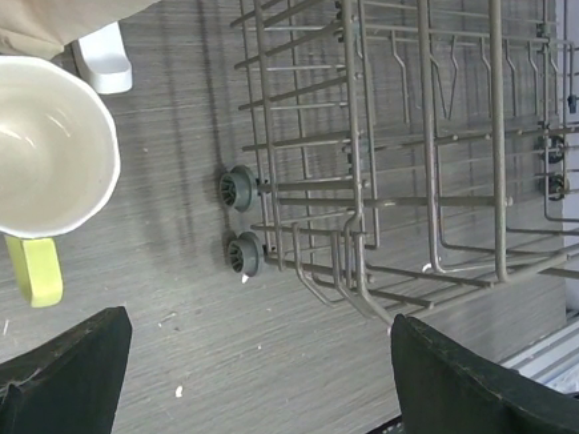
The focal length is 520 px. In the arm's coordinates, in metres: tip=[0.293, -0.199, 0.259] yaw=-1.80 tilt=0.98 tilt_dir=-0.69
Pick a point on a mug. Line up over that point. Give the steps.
Mug: at (21, 144)
Where the gripper would land: (63, 270)
Offset right in the image ≈ -0.029 m
Offset up in the image ≈ 0.080 m
Image right, in the arm's axes = (cos(yaw), sin(yaw)) = (cos(-1.80), sin(-1.80)) = (-0.227, -0.974)
Image up, in the arm's axes = (-sin(yaw), cos(yaw)) = (0.974, -0.227)
Move = offset right · image right + offset up · image up = -0.029 · (-0.227, -0.974) + 0.080 · (0.974, -0.227) = (0.085, 0.010) m
Target = tip + move = (0.293, -0.199) + (0.085, 0.010) = (0.378, -0.189) m
Distance to move = √(0.085² + 0.010²) = 0.086 m
Lined up before the move (within 0.02 m)? 0.086 ≥ 0.02, so no
